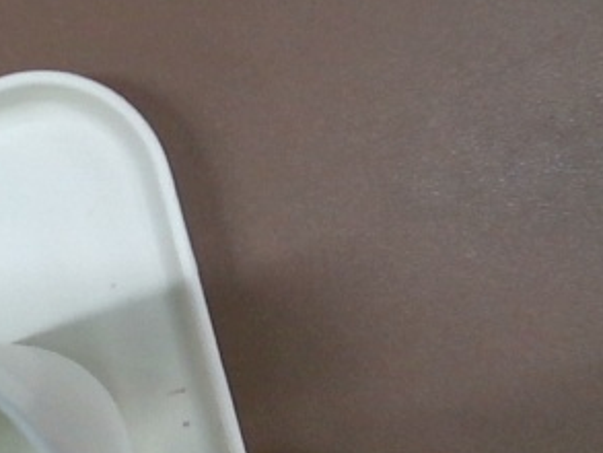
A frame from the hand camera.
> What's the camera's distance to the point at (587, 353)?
201 mm or so.
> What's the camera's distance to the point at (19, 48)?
200 mm or so.
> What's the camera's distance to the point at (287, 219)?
201 mm or so.
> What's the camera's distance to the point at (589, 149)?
203 mm or so.
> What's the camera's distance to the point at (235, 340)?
199 mm or so.
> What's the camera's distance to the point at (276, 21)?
202 mm or so.
